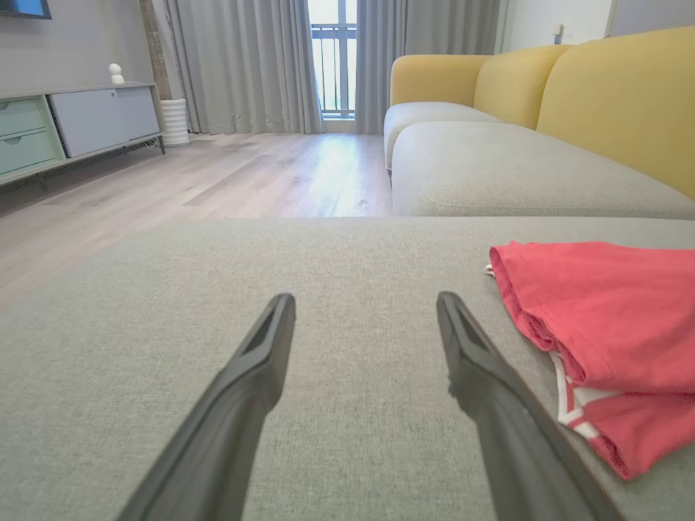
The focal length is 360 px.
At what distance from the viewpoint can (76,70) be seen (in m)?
2.367

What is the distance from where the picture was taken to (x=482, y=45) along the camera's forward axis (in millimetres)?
3189

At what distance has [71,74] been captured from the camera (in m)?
2.324

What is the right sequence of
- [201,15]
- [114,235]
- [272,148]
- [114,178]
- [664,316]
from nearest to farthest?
[664,316] → [114,235] → [114,178] → [272,148] → [201,15]

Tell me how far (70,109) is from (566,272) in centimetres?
244.7

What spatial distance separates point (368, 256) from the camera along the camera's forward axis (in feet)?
1.141

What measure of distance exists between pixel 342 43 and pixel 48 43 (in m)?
2.285

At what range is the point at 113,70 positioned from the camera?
2537 mm

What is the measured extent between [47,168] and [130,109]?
2.658 ft

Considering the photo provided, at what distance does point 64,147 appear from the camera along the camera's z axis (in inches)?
74.90

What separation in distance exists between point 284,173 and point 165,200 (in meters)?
0.707

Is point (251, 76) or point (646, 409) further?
point (251, 76)

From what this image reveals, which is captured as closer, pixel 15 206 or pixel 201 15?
pixel 15 206

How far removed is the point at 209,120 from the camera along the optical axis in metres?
3.729

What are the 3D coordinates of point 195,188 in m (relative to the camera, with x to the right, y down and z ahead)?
(-0.817, -0.388, 1.979)

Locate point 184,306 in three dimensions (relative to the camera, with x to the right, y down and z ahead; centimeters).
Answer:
(-13.0, 3.7, 29.2)

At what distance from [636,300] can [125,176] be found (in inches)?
101.30

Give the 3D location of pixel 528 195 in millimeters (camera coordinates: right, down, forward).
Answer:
(328, -118, 639)

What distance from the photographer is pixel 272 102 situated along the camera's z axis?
3.631 m

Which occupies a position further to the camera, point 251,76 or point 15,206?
point 251,76

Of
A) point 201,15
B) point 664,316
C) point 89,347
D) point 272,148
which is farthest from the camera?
point 201,15

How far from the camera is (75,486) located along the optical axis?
0.171 m

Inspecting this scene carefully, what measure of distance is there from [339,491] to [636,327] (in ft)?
0.626
